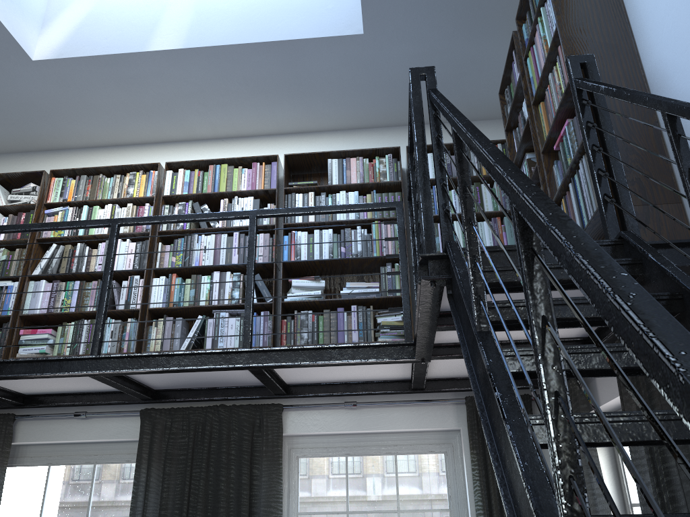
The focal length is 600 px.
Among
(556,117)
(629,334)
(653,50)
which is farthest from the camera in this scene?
(556,117)

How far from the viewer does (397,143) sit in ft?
15.4

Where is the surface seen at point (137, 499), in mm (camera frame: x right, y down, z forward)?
(-1273, 1631, 3668)

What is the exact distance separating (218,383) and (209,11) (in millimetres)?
2484

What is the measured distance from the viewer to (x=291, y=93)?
14.4 feet

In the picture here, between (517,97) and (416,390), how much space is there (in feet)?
6.22

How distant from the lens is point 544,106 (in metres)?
2.90

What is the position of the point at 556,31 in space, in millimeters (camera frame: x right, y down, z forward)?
(899, -866, 2540)

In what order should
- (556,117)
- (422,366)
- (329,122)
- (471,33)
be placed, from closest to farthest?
1. (556,117)
2. (422,366)
3. (471,33)
4. (329,122)

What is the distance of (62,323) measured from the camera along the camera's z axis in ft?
13.9

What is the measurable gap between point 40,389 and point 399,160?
9.59 feet

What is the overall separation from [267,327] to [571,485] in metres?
3.26

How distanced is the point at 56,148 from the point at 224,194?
66.5 inches

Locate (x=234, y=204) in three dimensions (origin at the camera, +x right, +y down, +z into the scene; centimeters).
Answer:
(-80, -22, 429)

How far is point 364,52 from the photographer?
4.00 meters

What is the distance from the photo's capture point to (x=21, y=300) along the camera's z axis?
4159 millimetres

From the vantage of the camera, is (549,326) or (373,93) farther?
(373,93)

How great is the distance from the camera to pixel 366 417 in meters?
3.84

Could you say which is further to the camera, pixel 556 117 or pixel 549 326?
pixel 556 117

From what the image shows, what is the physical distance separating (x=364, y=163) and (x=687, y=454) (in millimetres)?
2810

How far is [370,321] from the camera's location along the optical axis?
3.84 metres

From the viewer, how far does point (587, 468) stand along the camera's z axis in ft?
10.1

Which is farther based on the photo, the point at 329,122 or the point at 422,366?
the point at 329,122
